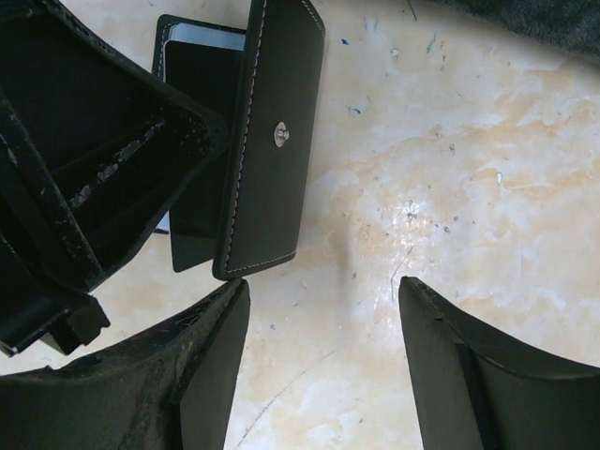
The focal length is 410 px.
Looking at this photo, is the spot at (295, 104) or the spot at (144, 207) farther from where the picture was taken?
Answer:
spot at (295, 104)
Looking at this photo, is the spot at (131, 349) or the spot at (96, 115) farther from where the picture was taken?
Answer:
spot at (96, 115)
Looking at this photo, is the spot at (574, 100) or the spot at (180, 219) farther from where the picture was taken?
Answer:
spot at (574, 100)
What's the distance to the spot at (168, 75) from the camera position? Answer in cm.
Answer:
18.4
Between the spot at (144, 207) and the spot at (96, 115), how far is it? Answer in cm.
Answer:
3.0
Length of the straight line joining the spot at (131, 349) and the spot at (180, 219)? Answer in cm.
Answer:
9.0
Between the spot at (168, 75) and the spot at (574, 100), what's the distance? Answer in cm.
Answer:
20.4
